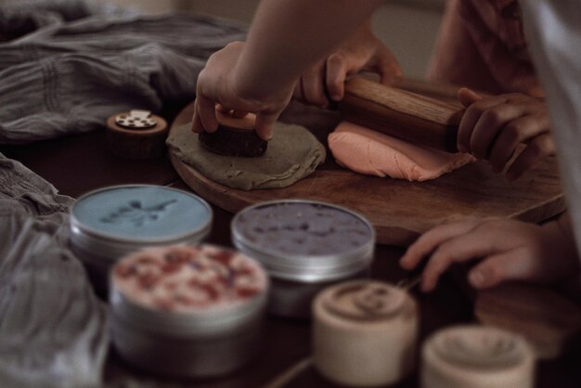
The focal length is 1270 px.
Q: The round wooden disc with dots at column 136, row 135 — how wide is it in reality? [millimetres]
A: 46 millimetres.
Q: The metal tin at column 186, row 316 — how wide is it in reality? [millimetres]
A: 84 millimetres.
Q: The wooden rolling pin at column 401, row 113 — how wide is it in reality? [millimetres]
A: 35 millimetres.
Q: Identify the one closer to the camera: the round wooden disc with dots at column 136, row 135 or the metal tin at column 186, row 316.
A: The metal tin.
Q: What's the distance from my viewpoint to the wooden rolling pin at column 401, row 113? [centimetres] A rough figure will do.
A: 95 centimetres.
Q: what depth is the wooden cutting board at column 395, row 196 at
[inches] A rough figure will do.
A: 36 inches.
